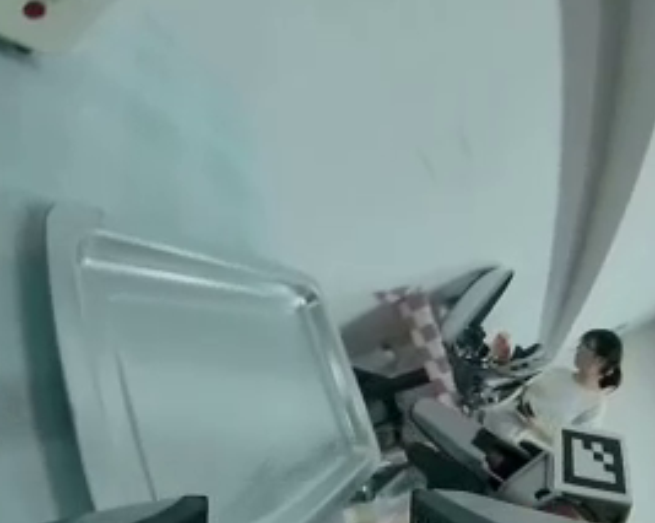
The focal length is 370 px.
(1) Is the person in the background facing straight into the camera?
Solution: No, they're turned sideways
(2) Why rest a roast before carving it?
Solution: So it keeps more of its juices
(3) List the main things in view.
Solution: Metal tray, gripper jaws, black-and-white marker cube, checkered item, seated person, robotic equipment
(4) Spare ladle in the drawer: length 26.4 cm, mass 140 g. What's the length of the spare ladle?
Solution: 26.4 cm
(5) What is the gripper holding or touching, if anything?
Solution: Nothing clearly gripped; a metal tray is just beyond the jaws
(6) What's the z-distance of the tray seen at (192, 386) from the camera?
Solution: approximately 21.6 centimeters
